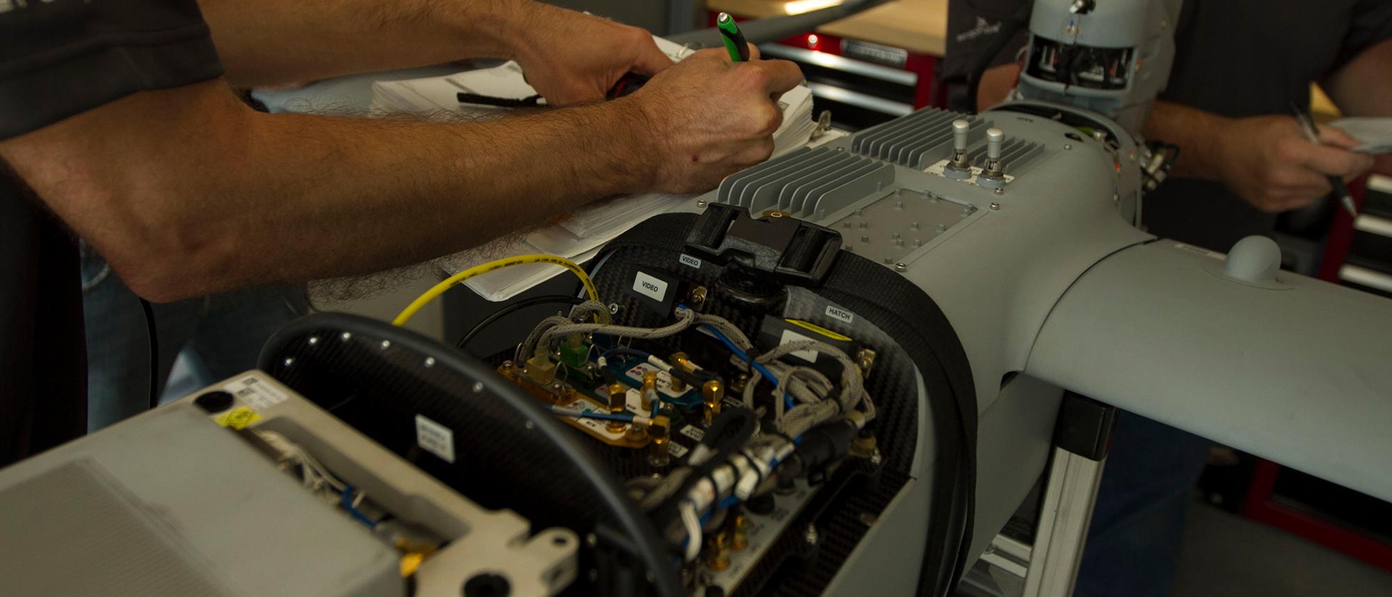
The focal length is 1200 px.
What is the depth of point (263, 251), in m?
0.585
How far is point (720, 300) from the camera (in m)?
0.620
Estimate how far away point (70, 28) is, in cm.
50.4
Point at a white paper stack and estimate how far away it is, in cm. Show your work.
Position in the image: (580, 221)
Opposite edges: (372, 104), (806, 142)
Span in pixels = sqrt((806 - 372)^2 + (142 - 104)^2) = 436 px
Physical span: about 27.5 cm
Depth = focal length * physical span / span in pixels = 1200 * 27.5 / 436 = 75.7 cm
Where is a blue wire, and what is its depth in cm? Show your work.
Position in the image: (749, 360)
Opposite edges: (704, 324), (792, 403)
Span in pixels = sqrt((792 - 704)^2 + (403 - 324)^2) = 118 px
Physical span: about 5.6 cm
Depth = focal length * physical span / span in pixels = 1200 * 5.6 / 118 = 56.9 cm
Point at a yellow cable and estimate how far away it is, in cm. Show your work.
Position in the image: (486, 268)
Opposite edges: (391, 321), (578, 266)
Span in pixels = sqrt((578 - 391)^2 + (321 - 266)^2) = 195 px
Physical span: about 9.4 cm
Depth = focal length * physical span / span in pixels = 1200 * 9.4 / 195 = 57.8 cm
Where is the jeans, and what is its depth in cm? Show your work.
Position in the image: (177, 328)
Opposite edges: (88, 353), (305, 312)
Span in pixels = sqrt((305 - 88)^2 + (353 - 312)^2) = 221 px
Physical span: about 16.8 cm
Depth = focal length * physical span / span in pixels = 1200 * 16.8 / 221 = 91.2 cm
